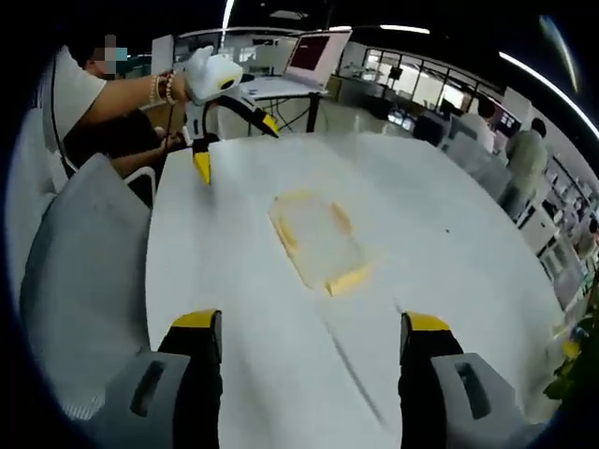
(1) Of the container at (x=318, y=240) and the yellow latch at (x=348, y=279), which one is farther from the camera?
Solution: The container lies farther out.
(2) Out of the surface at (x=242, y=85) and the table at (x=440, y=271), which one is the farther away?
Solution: The surface at (x=242, y=85) sits farther back.
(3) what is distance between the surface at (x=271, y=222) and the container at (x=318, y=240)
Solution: About 84 millimetres, straight-line.
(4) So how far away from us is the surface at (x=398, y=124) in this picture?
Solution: Maybe 4103 millimetres.
